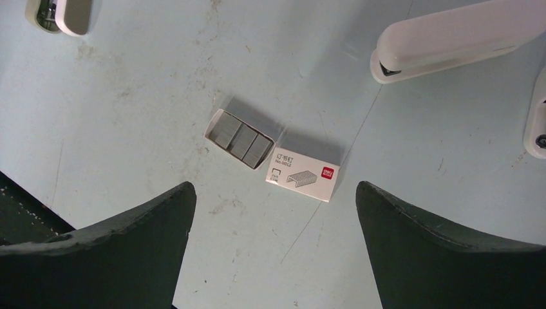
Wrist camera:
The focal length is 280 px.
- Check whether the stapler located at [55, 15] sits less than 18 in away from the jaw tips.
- Yes
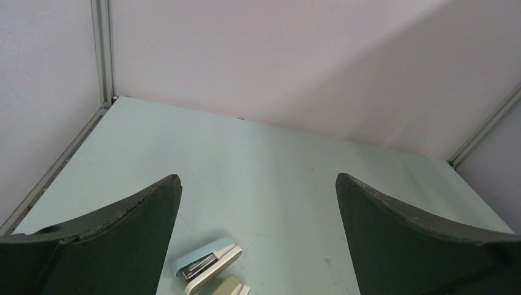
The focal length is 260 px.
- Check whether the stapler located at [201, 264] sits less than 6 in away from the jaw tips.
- No
